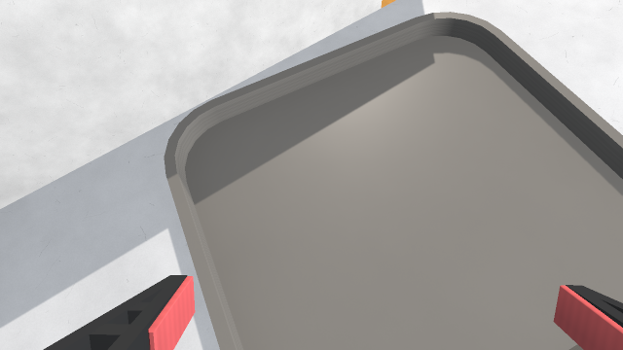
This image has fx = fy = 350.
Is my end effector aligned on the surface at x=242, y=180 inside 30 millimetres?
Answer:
nope
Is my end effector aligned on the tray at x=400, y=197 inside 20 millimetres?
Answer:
nope
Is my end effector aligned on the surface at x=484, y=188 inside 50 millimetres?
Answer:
nope
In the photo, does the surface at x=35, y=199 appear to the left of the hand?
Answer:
yep
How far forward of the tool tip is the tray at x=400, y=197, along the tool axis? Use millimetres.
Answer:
128 millimetres
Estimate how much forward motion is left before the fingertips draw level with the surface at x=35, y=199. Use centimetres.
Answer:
14.8 centimetres
